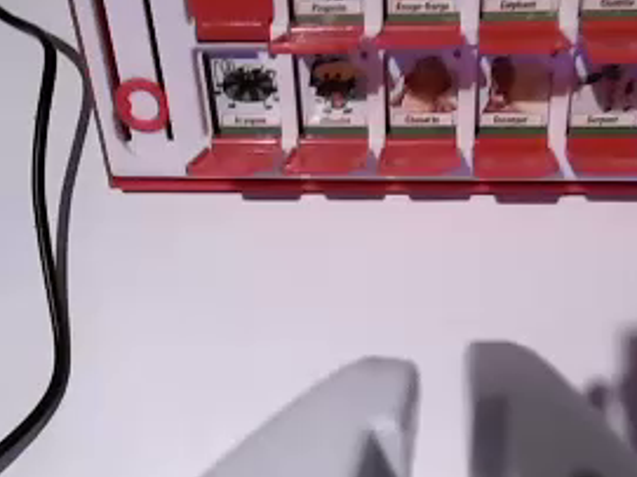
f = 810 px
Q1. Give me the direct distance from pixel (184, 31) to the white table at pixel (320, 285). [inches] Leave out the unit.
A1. 3.9

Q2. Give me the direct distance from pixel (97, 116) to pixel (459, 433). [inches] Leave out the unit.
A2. 6.7

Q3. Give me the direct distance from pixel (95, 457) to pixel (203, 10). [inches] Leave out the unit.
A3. 6.3

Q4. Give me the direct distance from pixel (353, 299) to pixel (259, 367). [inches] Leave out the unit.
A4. 1.6

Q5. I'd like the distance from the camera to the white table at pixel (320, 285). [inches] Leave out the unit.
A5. 11.7

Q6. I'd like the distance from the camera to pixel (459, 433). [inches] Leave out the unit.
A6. 10.8

